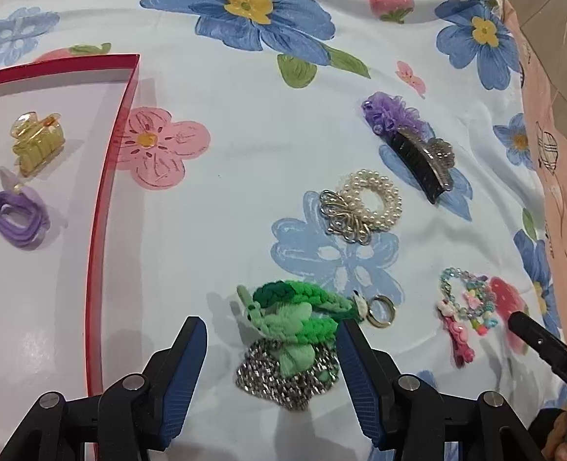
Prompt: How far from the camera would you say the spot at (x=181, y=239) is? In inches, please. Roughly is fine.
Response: The spot at (x=181, y=239) sits about 7 in away.

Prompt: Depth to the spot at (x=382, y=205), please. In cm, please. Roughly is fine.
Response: The depth is 25 cm.

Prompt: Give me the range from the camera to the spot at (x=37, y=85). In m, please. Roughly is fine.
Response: The depth is 0.18 m.

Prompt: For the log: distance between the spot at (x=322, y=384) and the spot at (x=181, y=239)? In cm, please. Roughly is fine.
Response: roughly 12 cm

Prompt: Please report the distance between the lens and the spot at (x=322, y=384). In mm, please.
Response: Roughly 155 mm from the viewpoint.

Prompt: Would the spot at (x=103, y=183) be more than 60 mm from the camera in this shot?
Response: Yes

